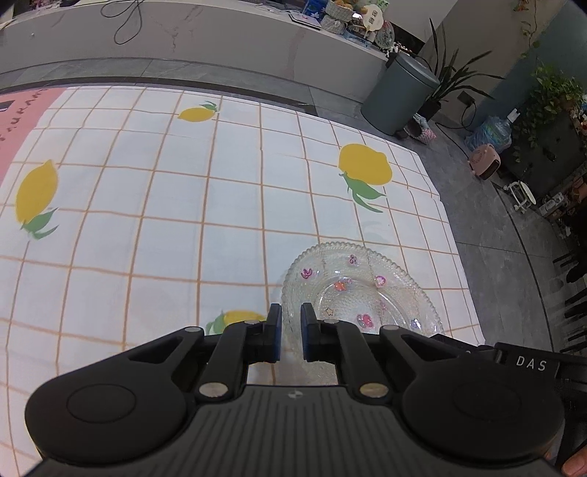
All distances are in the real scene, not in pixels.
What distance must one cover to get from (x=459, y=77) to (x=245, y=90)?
1.250m

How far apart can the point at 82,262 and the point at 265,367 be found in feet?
0.496

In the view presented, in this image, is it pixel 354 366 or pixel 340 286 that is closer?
pixel 354 366

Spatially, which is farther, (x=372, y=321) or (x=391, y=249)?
(x=391, y=249)

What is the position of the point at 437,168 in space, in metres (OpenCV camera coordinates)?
(0.799, -0.430, 1.338)

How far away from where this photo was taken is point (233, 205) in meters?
0.226

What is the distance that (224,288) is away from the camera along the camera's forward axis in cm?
18.9

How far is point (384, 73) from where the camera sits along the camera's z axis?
116.4 centimetres

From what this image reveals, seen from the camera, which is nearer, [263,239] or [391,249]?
[263,239]

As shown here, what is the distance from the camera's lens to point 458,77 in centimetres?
118.1

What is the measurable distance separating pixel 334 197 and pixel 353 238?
0.048 m

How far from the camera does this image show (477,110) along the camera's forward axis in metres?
1.624

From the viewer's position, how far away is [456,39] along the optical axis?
108.9cm

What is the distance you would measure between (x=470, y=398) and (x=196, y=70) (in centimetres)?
133.8

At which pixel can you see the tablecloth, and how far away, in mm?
[165, 190], 207 mm

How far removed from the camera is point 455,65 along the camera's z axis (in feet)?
3.939

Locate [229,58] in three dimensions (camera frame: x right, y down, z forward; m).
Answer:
(-0.303, -0.873, 1.039)

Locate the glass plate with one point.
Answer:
(360, 290)

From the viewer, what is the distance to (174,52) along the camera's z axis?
0.940 metres
